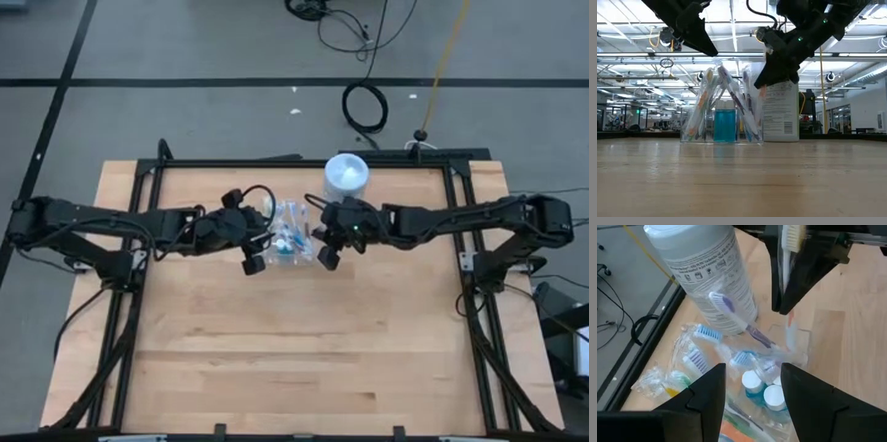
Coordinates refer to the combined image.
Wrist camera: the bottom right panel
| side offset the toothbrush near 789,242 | 3.4 centimetres right |
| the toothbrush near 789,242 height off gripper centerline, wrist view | 7.2 centimetres up |
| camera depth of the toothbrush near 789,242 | 15.7 centimetres |
